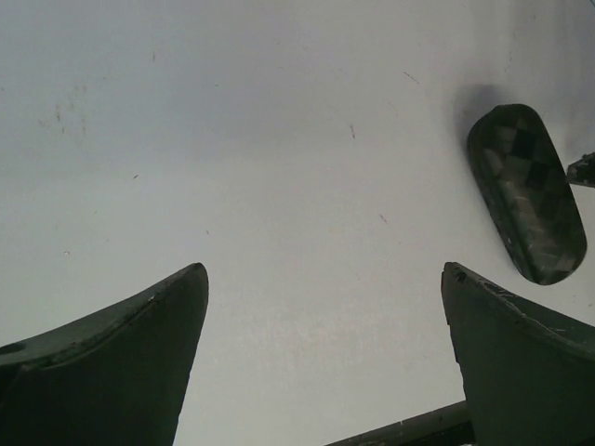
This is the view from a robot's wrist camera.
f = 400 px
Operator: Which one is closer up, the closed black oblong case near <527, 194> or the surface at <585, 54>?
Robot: The closed black oblong case near <527, 194>
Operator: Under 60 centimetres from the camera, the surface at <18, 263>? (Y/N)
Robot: Y
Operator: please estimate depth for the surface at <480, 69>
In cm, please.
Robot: 32.5 centimetres
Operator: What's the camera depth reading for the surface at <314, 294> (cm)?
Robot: 29.7 centimetres
